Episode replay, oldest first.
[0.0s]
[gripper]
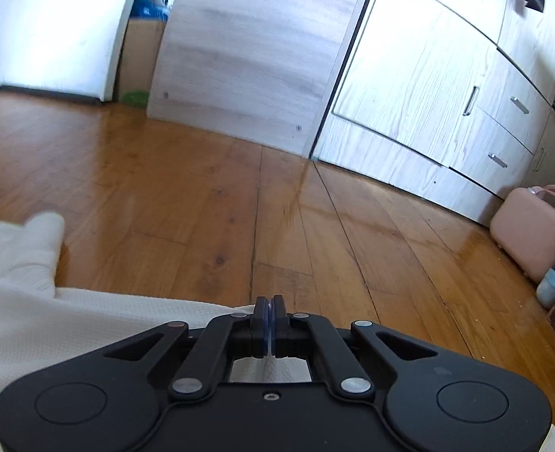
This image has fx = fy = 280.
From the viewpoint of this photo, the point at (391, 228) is 47 centimeters away.
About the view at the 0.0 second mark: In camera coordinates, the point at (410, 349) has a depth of 7 centimeters.
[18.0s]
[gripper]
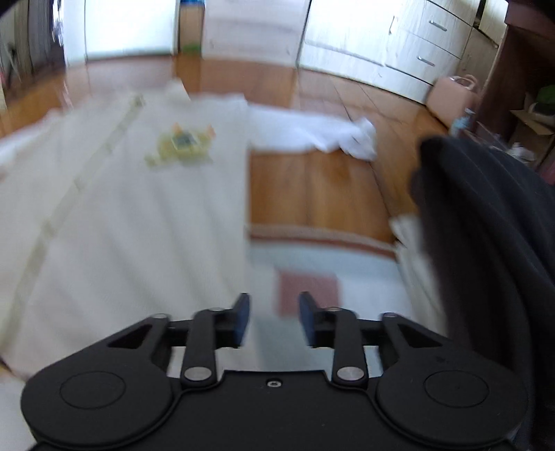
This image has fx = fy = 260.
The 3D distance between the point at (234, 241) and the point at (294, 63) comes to 103 centimeters.
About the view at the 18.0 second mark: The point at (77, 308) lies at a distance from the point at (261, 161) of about 33 centimeters.
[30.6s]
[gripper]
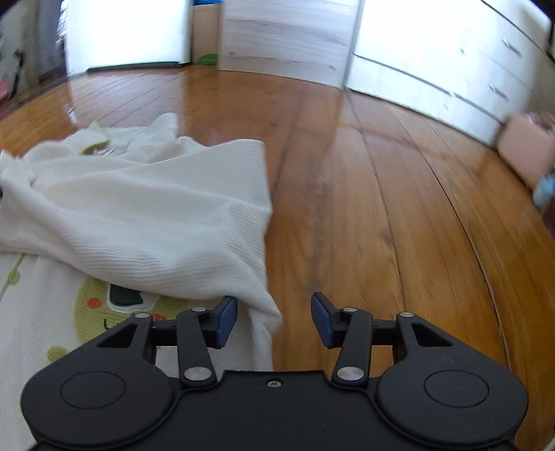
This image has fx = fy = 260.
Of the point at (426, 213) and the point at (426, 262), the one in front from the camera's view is the point at (426, 262).
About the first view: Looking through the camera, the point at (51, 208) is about 23 centimeters away.
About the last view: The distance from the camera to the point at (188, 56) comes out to 77 centimeters.
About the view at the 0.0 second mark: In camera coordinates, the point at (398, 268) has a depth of 36 centimeters.
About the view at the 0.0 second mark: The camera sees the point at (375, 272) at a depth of 33 centimeters.
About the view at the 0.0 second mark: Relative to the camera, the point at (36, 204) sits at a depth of 22 centimeters.
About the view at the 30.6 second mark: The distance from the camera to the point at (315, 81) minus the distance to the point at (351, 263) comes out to 49 centimeters.
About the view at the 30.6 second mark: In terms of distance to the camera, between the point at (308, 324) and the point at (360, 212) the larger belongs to the point at (360, 212).
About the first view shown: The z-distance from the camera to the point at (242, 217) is 34 centimeters.
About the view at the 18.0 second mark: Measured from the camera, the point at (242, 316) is 10 centimeters away.
